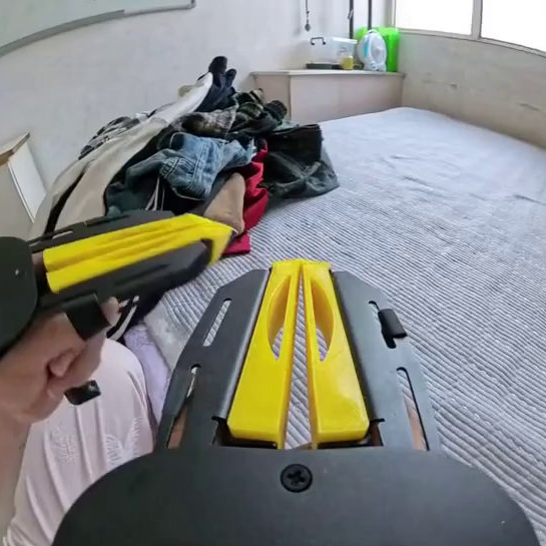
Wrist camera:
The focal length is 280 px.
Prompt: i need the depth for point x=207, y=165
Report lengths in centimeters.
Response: Around 39.4 centimeters.

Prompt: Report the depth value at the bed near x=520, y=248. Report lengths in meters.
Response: I'd estimate 0.401 meters.

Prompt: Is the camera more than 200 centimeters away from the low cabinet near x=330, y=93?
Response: no

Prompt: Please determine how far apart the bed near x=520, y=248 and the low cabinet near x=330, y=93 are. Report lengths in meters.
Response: I'd say 1.186 meters.

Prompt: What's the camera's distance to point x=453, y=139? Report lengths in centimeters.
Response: About 94.5 centimeters.

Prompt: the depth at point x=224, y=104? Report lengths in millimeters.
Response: The depth is 526 millimeters.

